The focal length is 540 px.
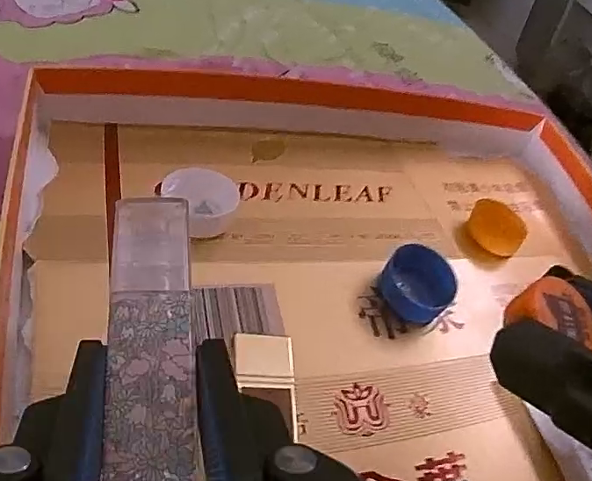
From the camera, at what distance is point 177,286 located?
0.411 ft

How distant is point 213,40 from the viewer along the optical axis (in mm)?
327

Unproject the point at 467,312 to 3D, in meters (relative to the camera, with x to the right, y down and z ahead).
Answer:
(0.074, 0.030, 0.221)

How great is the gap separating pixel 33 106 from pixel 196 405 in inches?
6.32

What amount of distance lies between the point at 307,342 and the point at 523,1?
232.0 centimetres

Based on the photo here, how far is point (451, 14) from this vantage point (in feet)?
1.69

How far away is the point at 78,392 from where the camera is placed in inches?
3.68

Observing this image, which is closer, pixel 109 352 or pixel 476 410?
pixel 109 352

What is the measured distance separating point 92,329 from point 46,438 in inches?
3.40

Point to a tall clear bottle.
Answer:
(148, 348)

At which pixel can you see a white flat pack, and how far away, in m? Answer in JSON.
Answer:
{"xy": [578, 466], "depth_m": 0.176}

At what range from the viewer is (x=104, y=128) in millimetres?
235

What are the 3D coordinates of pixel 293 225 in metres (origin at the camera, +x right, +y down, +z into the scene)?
(-0.001, -0.006, 0.226)

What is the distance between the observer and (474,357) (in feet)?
0.68

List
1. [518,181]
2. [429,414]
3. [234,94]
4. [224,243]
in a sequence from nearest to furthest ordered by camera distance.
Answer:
[429,414], [224,243], [234,94], [518,181]

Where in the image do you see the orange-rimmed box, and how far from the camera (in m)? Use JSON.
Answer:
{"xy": [283, 83], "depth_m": 0.250}

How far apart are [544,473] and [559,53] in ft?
5.08

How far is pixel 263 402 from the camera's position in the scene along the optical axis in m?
0.10

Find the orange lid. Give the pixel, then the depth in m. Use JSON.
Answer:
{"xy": [551, 309], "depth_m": 0.131}

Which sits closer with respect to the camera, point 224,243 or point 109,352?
point 109,352

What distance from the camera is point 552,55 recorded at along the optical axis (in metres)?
1.42
